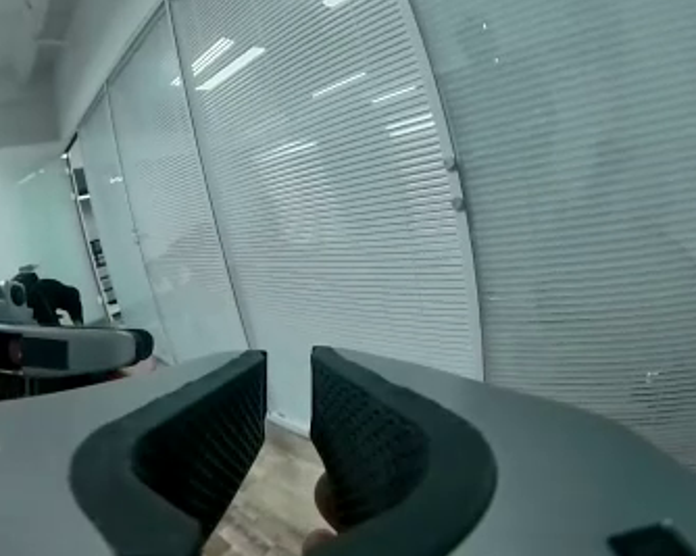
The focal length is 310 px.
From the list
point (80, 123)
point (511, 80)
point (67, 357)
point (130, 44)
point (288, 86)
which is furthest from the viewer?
point (80, 123)

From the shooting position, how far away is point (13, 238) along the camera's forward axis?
2.461 metres

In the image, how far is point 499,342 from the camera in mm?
923

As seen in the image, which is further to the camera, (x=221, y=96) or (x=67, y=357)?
(x=221, y=96)

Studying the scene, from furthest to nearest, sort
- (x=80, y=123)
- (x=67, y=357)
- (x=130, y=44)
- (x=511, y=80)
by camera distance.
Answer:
(x=80, y=123) > (x=130, y=44) > (x=511, y=80) > (x=67, y=357)

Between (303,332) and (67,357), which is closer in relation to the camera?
(67,357)

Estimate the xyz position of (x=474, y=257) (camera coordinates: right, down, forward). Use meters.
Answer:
(0.347, -0.048, 0.869)

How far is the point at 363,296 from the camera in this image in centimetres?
112.2

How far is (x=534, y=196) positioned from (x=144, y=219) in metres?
2.168

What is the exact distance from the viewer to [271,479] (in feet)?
4.794

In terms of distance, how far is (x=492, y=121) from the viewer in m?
0.704

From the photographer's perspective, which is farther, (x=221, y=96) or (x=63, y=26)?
(x=63, y=26)

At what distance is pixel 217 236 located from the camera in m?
1.448

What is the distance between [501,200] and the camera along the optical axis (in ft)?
2.548

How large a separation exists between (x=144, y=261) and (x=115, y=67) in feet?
4.823

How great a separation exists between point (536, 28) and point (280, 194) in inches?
37.97

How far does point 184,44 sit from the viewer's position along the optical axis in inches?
43.25

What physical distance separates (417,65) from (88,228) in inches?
159.06

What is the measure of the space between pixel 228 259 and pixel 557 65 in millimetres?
1455

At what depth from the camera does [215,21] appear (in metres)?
0.962

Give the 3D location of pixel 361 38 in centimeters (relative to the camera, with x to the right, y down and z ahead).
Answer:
(6.6, -68.4, 75.1)

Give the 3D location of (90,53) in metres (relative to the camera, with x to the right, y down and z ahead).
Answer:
(-2.137, -1.793, 1.629)

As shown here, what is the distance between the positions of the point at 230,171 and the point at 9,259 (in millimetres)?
3621
